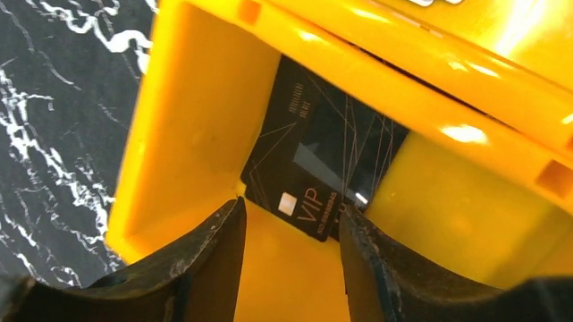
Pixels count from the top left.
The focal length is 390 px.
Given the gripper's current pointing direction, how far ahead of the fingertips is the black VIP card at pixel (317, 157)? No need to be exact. 45 mm
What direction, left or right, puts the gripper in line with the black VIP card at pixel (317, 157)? Right
